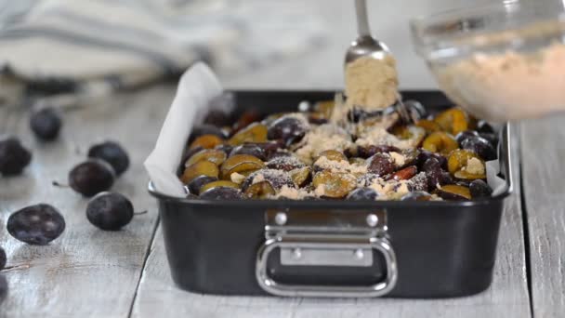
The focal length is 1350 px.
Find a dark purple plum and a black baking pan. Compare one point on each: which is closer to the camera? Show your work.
Dark purple plum: at (36, 224), depth ≈ 99.8 cm
Black baking pan: at (334, 236), depth ≈ 87.5 cm
Compare the depths: 87.5 < 99.8
Closer: black baking pan
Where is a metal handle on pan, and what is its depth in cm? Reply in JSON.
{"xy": [326, 249], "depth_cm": 87.9}
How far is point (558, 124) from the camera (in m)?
1.264
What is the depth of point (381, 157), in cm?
95.8
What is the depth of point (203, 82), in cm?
113.5
